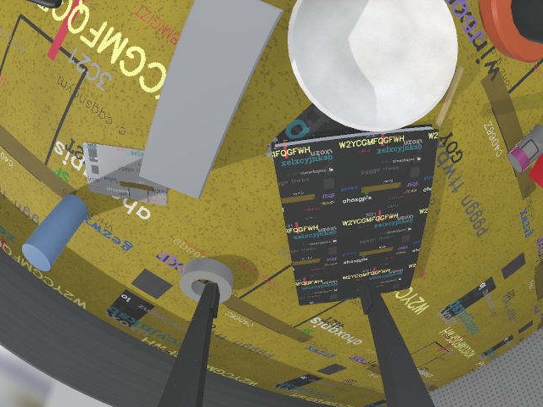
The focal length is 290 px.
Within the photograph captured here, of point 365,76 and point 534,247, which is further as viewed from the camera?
point 534,247

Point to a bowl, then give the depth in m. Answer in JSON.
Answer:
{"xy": [373, 58], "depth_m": 0.179}

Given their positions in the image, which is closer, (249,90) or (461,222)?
(249,90)

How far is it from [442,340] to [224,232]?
0.46m

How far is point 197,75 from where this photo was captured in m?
0.15

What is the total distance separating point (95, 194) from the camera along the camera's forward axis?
249 millimetres

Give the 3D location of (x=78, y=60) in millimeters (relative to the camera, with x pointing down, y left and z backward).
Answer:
(-117, 157, -176)

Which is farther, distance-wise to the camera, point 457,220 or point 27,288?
point 27,288

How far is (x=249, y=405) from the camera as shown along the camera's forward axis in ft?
1.56

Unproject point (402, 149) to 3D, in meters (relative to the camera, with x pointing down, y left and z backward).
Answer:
(-0.043, -0.105, -0.210)

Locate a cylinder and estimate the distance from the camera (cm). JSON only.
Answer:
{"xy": [54, 232], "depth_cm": 20.8}

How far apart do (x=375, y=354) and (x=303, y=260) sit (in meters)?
0.31

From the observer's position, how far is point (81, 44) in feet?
0.55

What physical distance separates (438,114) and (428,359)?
1.716 feet

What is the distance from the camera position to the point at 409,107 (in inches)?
7.21

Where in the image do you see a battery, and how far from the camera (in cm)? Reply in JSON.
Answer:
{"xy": [529, 148], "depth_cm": 19.3}

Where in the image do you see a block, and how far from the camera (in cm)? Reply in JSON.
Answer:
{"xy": [204, 90], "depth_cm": 15.5}

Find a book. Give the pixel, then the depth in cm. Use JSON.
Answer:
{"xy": [355, 208], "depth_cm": 24.2}

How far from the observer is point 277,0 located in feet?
0.53

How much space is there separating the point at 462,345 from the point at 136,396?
63.0 centimetres

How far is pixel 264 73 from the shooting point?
19.1 cm

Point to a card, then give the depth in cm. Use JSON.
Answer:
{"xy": [120, 174], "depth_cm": 23.6}

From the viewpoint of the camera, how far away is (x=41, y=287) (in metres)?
0.33
